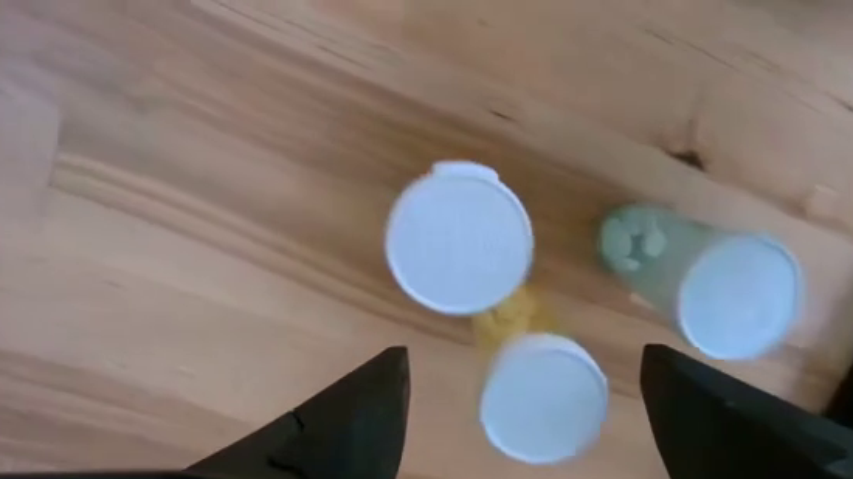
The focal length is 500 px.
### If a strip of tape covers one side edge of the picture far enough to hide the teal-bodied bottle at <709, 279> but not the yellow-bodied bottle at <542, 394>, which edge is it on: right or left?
Right.

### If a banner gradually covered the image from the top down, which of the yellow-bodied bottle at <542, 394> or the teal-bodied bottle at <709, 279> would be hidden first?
The teal-bodied bottle.

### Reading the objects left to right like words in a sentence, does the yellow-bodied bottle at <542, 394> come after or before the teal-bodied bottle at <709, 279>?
Before.

